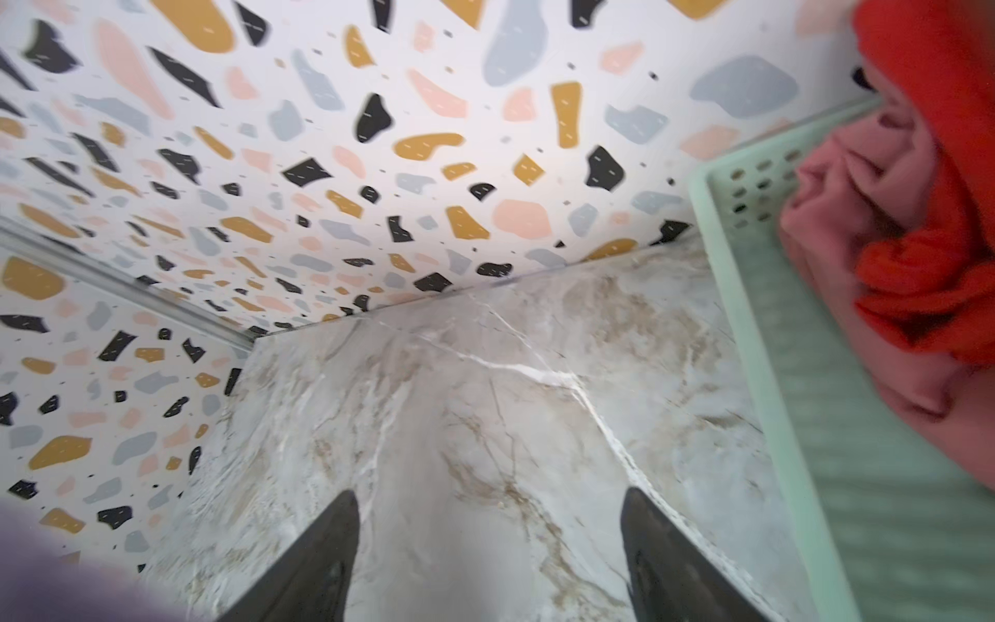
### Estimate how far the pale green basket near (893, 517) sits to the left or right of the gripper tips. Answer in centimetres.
My estimate is 20.1cm right.

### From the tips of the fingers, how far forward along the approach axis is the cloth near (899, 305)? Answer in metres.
It's 0.066m.

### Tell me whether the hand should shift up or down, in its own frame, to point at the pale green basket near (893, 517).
Go down.

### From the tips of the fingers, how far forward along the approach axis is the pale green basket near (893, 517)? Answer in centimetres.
About 4.7cm.

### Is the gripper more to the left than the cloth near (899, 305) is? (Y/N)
Y

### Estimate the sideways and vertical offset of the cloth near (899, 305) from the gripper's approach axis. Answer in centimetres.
Shift 17.1cm right and 2.4cm up.

